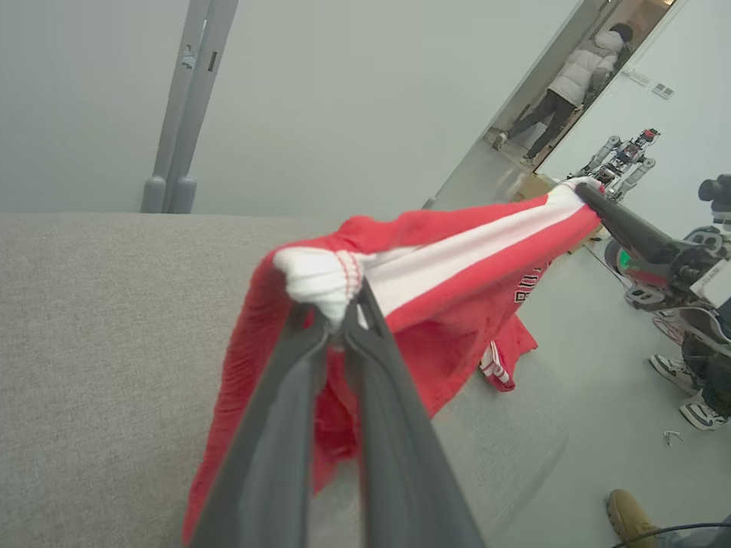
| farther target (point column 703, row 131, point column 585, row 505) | point column 703, row 131 |
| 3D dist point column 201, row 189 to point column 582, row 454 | 51.8 inches |
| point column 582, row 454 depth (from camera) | 46.6 inches |
